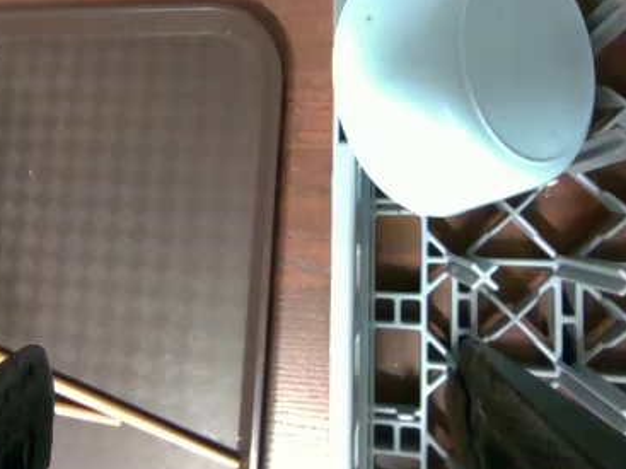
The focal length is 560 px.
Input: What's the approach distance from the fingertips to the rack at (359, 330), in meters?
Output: 0.125
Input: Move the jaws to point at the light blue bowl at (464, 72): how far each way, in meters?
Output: right: 0.079 and up: 0.027
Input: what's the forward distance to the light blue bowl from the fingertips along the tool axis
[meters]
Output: 0.126
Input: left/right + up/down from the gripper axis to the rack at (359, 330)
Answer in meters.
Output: right: 0.051 and down: 0.087
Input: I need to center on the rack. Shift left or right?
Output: right
